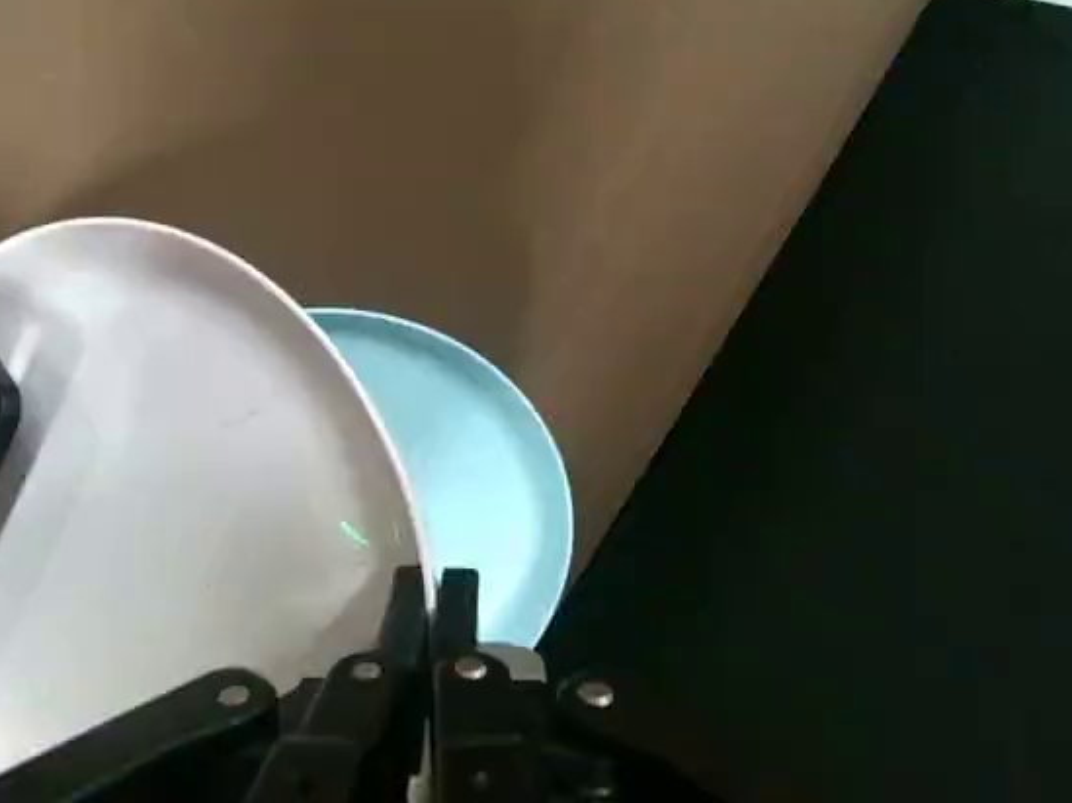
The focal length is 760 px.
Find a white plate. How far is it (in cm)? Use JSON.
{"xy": [198, 510], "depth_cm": 17.0}
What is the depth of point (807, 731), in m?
0.573
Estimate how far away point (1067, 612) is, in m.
0.508
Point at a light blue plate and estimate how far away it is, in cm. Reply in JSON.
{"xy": [481, 456], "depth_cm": 28.0}
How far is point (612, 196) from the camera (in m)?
0.431
